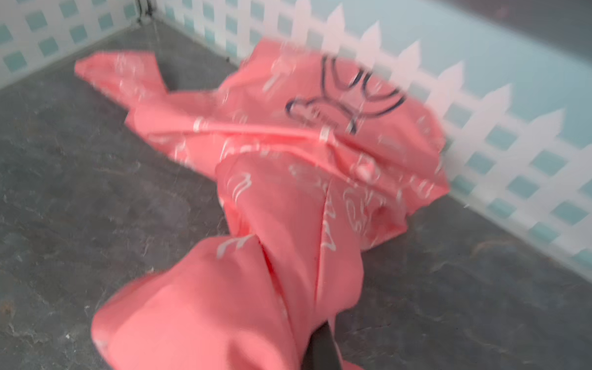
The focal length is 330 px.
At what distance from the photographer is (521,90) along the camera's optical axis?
406 mm

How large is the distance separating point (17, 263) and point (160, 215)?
0.504 ft

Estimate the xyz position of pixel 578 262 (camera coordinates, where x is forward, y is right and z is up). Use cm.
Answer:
(48.2, 39.5, -9.8)

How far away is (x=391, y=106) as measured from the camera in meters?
0.467

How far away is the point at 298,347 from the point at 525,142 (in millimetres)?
479

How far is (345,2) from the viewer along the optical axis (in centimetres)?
45.7

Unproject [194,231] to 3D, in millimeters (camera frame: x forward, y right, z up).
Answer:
(420, -129, -53)

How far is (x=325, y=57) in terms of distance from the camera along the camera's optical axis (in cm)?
48.7

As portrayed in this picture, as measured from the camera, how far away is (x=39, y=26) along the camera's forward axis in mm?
564

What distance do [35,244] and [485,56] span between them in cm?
58.0

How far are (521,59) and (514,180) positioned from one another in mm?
169

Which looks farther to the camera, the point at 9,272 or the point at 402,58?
the point at 402,58

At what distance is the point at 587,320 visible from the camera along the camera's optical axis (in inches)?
16.74

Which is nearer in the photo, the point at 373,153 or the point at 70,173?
the point at 373,153

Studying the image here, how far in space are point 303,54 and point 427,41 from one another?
0.174 meters

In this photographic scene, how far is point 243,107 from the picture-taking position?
41.9 cm

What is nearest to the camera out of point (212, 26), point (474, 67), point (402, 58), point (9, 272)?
point (9, 272)

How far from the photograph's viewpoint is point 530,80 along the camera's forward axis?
1.295 feet

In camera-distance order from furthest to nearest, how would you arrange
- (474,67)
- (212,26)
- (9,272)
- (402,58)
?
(212,26) → (402,58) → (474,67) → (9,272)

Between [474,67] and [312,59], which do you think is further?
[312,59]

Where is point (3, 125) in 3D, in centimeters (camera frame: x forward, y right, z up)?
(47.1, -43.1, 8.3)

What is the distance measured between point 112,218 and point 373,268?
0.333 metres

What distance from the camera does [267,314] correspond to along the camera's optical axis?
0.269ft
